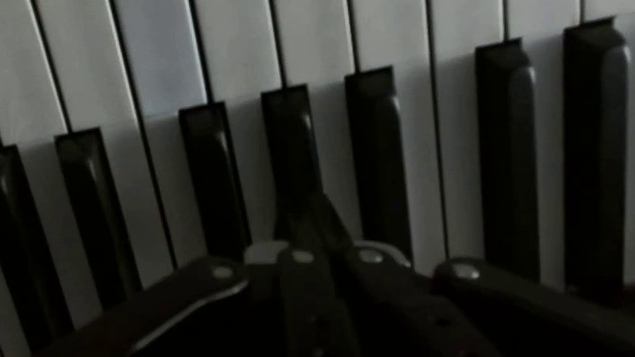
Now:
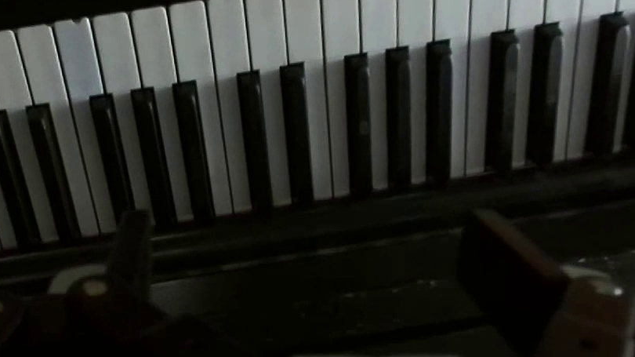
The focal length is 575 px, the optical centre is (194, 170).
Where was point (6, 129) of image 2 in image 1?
[19, 184]
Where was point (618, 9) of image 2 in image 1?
out of view
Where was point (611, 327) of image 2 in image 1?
on the gripper
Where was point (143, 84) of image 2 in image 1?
[286, 79]
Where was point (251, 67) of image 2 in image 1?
[505, 32]
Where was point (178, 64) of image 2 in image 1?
[358, 34]
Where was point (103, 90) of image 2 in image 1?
[207, 96]
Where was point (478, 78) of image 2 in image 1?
out of view
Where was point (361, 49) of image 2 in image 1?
out of view
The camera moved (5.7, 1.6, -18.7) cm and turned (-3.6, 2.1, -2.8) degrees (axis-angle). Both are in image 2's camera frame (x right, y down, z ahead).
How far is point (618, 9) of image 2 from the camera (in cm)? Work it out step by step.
Same point in image 1: out of view, so can't triangulate
Estimated depth ≈ 36.6 cm
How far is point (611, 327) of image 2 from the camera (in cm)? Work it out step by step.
Same point in image 1: it moves with the camera, so can't triangulate
Estimated depth ≈ 9.6 cm
